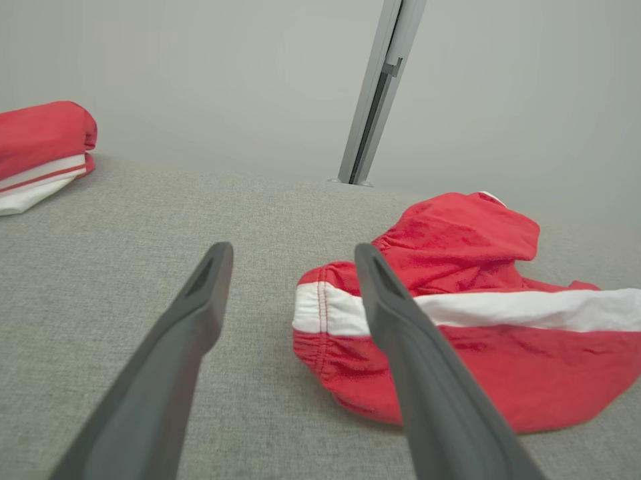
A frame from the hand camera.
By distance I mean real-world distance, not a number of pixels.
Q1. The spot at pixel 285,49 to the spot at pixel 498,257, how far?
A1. 52.6 centimeters

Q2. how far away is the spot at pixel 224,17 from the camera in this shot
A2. Looks like 53.3 centimeters.

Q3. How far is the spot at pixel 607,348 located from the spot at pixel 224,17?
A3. Looks like 65.7 centimeters.

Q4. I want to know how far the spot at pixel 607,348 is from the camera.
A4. It's about 21.6 centimeters away.

